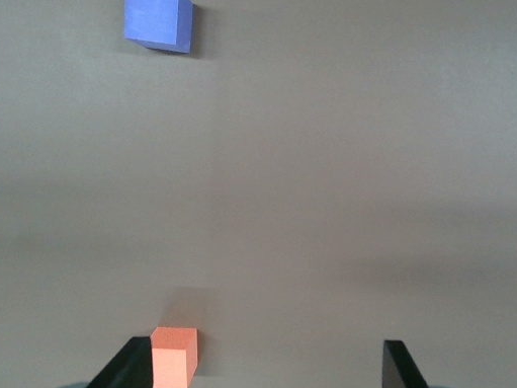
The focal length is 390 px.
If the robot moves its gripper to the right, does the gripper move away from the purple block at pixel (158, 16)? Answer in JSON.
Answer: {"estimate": true}
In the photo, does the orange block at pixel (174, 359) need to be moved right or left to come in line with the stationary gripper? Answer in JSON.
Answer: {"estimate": "right"}
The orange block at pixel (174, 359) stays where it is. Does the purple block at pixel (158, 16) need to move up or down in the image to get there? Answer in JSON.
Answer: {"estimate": "down"}
